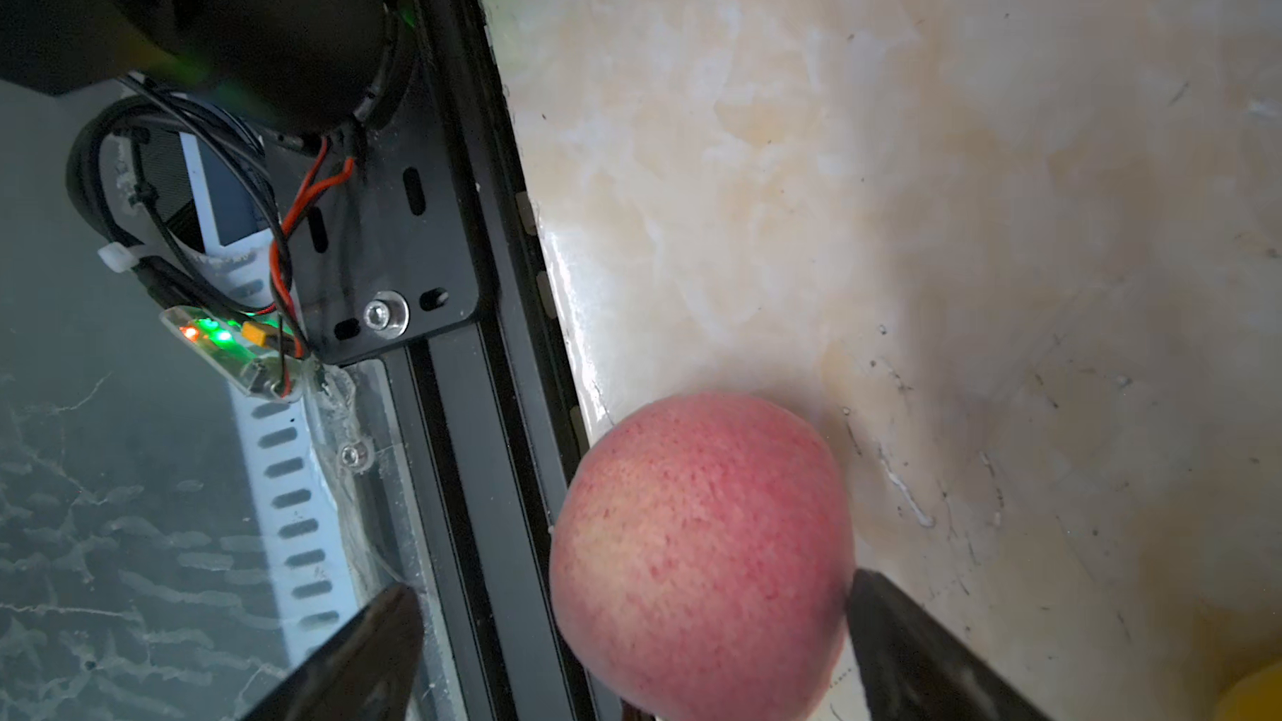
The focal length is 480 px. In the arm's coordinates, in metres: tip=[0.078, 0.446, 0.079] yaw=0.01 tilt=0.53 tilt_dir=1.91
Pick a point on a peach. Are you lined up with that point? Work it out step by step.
Peach: pixel (702, 557)
Spot straight below the gripper: (636, 607)
Error right in the image ≈ 0.013 m
Error up in the image ≈ 0.012 m
Image right, in the arm's axes = (cos(yaw), sin(yaw)) = (cos(0.01), sin(0.01)) = (1.000, 0.010)
Image up, in the arm's axes = (-sin(yaw), cos(yaw)) = (-0.010, 1.000)
Move = error right × image right + error up × image up = 0.013 × (1.000, 0.010) + 0.012 × (-0.010, 1.000) = (0.013, 0.012) m
Target = tip + move = (0.078, 0.446) + (0.013, 0.012) = (0.091, 0.458) m
Length of the move = √(0.013² + 0.012²) = 0.018 m
Lined up (within 0.02 m)? 0.018 < 0.02, so yes
